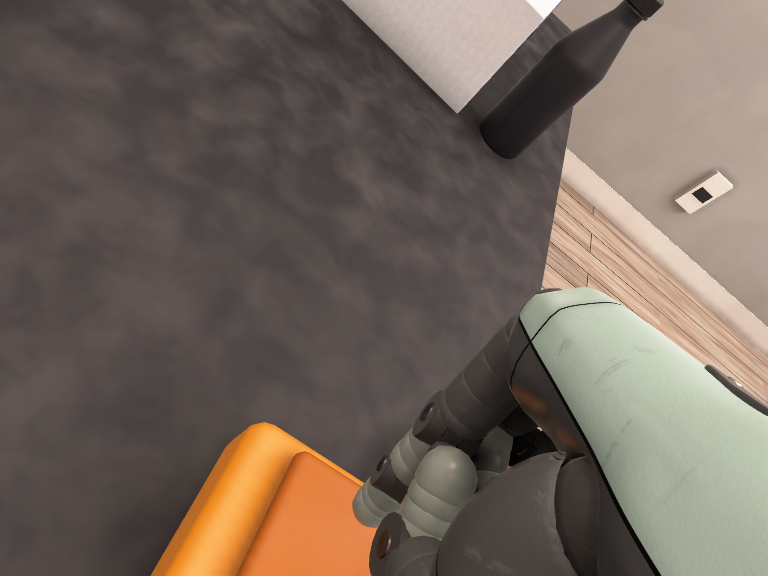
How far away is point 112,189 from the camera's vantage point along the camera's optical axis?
353mm

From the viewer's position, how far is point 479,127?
2.131ft

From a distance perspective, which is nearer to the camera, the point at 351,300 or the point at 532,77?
the point at 351,300

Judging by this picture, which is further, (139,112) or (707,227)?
(707,227)

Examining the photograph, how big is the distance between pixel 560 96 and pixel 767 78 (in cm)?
207.3

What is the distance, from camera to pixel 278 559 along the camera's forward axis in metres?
0.222

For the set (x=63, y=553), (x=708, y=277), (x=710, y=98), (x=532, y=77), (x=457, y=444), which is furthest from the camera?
(x=708, y=277)

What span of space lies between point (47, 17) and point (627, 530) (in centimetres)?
46.5

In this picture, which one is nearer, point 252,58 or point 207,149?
point 207,149

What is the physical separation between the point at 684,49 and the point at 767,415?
2495 mm

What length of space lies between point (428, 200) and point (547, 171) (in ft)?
0.782

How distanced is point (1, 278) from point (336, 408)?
201 millimetres

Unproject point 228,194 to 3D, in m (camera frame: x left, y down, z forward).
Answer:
(0.111, -0.067, 0.403)

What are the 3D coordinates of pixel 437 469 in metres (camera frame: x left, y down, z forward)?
(-0.014, 0.046, 0.144)

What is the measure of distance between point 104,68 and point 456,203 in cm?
31.9

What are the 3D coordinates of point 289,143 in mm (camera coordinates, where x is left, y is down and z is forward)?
(78, -119, 464)

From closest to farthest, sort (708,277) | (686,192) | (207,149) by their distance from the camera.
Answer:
(207,149) < (686,192) < (708,277)

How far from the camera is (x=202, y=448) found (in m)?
0.308

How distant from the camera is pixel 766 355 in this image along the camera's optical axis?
116.38 inches

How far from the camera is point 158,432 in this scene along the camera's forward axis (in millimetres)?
299

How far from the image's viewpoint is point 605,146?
2.483m

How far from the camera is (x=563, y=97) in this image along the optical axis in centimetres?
57.9

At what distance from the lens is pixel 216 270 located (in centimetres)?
36.7
